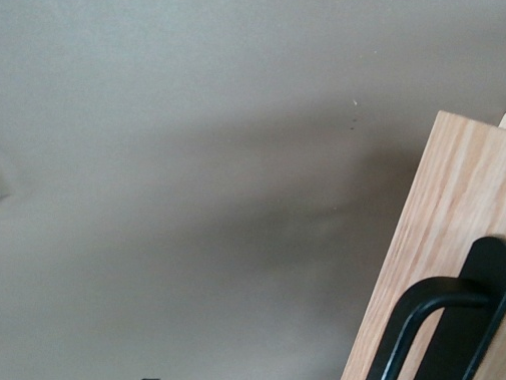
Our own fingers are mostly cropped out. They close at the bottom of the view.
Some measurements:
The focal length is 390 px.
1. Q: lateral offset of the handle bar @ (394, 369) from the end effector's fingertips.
Right 1.9 in
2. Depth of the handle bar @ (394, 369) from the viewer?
6.1 in
